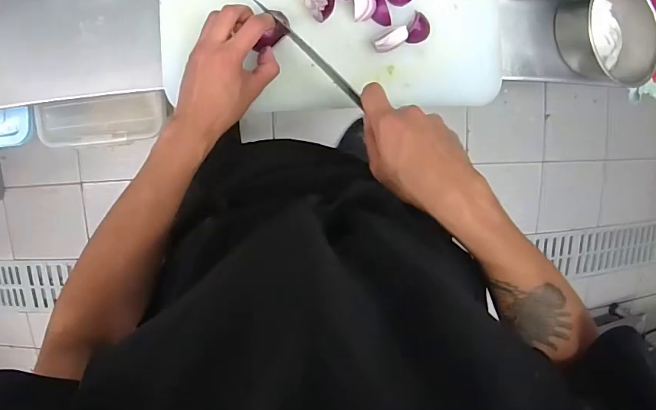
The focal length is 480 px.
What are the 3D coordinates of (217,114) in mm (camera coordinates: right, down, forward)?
(-99, -82, 418)

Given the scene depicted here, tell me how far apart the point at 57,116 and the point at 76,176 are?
1.742 ft

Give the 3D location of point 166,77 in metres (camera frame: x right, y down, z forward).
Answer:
(-0.173, -0.140, 0.482)

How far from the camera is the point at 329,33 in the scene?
489mm

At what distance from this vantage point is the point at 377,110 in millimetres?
414

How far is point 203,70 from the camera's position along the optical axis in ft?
1.359

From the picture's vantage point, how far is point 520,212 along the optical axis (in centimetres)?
152.0

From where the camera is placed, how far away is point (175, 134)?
0.413 m

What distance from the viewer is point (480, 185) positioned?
0.377 metres

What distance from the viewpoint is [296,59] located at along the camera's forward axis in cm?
50.4

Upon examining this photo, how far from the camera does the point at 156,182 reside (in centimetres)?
39.8

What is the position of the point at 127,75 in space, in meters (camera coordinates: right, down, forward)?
(-0.229, -0.151, 0.500)

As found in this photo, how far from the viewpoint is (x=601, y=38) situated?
0.569 meters

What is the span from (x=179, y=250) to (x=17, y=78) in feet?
1.079
